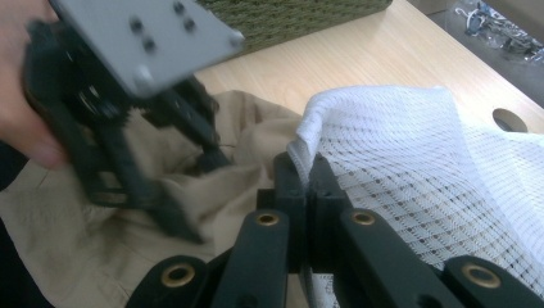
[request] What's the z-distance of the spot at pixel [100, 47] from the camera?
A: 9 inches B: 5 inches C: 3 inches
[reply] C
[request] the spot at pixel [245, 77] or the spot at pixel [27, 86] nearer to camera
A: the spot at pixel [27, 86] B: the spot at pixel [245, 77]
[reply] A
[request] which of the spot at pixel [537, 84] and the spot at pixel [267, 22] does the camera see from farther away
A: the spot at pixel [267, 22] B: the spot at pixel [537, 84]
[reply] B
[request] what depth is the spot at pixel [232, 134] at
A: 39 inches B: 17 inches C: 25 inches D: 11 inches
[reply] D
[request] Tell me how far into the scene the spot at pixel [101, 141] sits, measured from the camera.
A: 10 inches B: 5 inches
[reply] B
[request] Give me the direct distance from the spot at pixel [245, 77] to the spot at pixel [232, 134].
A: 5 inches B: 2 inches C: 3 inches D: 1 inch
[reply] C
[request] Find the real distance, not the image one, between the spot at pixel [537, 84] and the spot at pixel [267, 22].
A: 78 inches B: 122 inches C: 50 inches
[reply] A
